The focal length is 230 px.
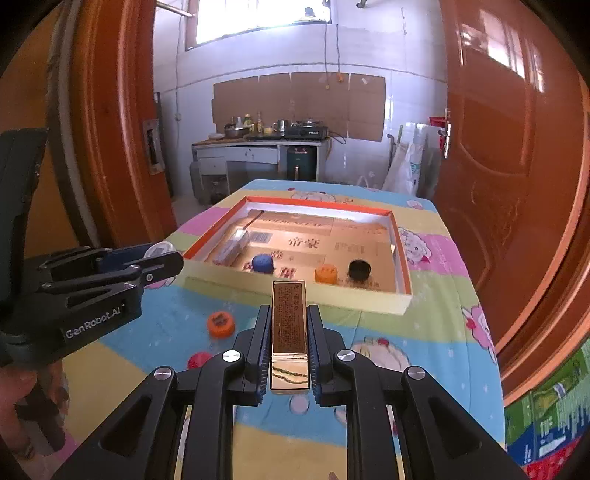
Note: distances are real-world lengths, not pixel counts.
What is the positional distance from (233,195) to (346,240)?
34.9 centimetres

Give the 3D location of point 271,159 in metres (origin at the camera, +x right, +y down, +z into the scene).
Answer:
(-0.159, -0.760, 1.743)

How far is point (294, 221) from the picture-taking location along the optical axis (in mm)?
425

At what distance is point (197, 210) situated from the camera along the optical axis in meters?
2.322

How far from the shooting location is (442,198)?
2.896 ft

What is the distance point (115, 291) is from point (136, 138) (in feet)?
1.086

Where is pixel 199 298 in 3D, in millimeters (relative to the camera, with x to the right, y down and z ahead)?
(-116, 58, 269)

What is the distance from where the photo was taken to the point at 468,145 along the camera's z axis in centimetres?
59.6

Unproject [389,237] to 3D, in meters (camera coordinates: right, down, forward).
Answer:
(0.167, -0.025, 0.361)

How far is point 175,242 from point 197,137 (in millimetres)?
2526

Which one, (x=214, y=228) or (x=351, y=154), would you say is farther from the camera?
(x=351, y=154)

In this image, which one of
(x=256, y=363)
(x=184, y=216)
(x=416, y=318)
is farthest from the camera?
(x=184, y=216)

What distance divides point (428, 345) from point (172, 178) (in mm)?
3253

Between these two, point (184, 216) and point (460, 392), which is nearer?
point (460, 392)

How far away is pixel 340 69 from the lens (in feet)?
5.059

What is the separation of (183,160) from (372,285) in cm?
293.8

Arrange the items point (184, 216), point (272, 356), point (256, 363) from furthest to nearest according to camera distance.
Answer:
point (184, 216)
point (272, 356)
point (256, 363)

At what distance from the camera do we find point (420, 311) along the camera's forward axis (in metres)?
0.243

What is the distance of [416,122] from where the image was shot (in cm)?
162.0

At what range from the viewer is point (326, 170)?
2.097m

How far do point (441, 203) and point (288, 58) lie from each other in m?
1.914

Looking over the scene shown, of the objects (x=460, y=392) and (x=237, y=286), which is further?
(x=237, y=286)

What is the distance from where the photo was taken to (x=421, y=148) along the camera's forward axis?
4.001 feet
